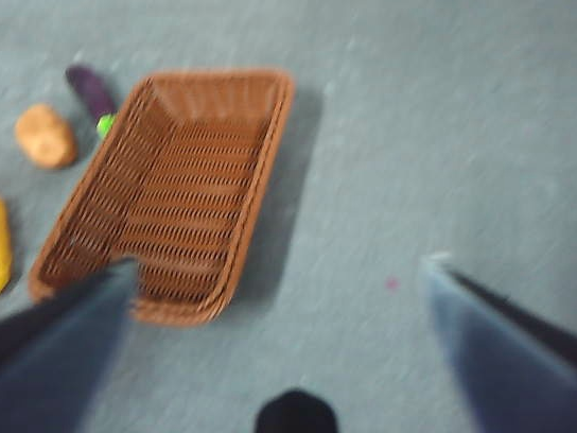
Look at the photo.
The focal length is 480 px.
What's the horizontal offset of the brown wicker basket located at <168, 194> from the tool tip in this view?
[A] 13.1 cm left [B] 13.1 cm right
[A]
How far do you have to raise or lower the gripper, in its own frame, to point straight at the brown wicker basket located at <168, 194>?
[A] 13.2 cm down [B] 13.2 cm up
[A]
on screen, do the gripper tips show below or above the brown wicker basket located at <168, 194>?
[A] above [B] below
[B]
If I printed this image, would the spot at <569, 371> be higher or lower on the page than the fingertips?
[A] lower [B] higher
[A]
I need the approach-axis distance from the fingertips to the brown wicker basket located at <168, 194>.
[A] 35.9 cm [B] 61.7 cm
[A]
